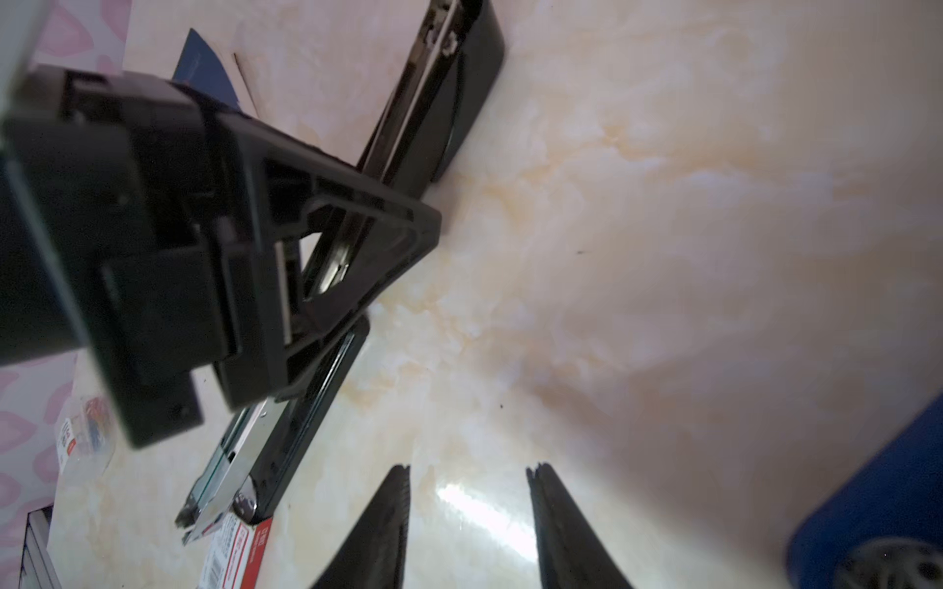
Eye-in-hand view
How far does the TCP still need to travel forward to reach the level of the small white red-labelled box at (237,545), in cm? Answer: Looks like 5.2 cm.
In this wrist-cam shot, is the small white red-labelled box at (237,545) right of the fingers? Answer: No.
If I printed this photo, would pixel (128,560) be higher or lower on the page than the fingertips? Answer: Pixel (128,560) is lower in the photo.
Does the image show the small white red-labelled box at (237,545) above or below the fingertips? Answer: In the image, the small white red-labelled box at (237,545) is below the fingertips.
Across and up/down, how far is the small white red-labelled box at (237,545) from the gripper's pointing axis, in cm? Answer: Move 13.6 cm to the left and 12.5 cm down.
